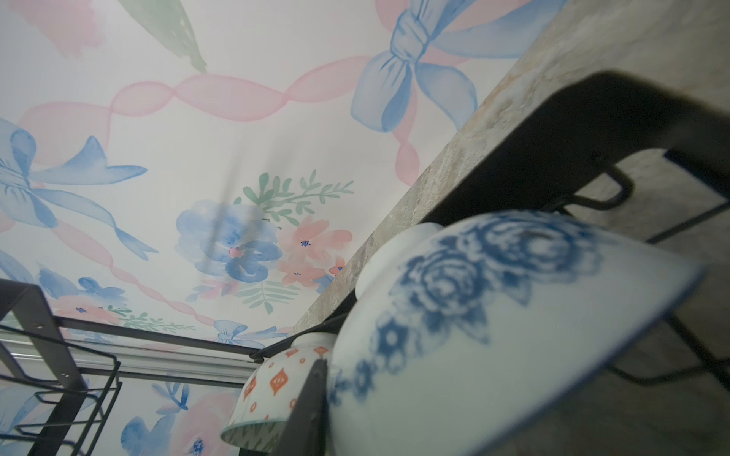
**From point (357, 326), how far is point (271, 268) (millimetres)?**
They're about 331 mm apart.

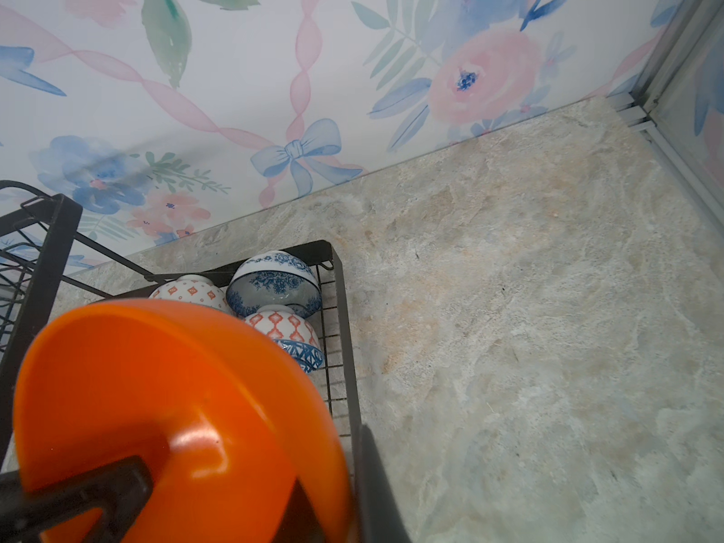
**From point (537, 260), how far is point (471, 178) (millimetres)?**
They're about 145 mm apart.

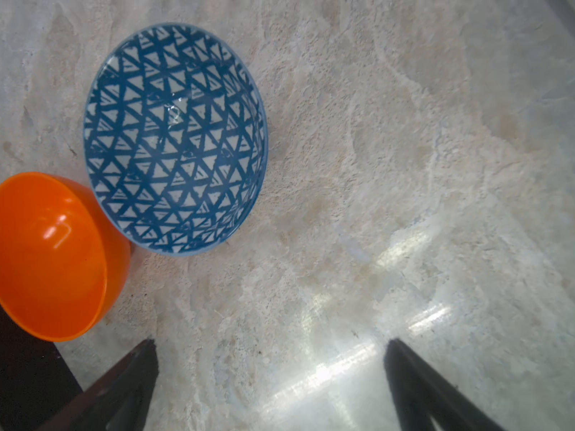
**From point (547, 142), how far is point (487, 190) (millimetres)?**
They're about 38 mm apart.

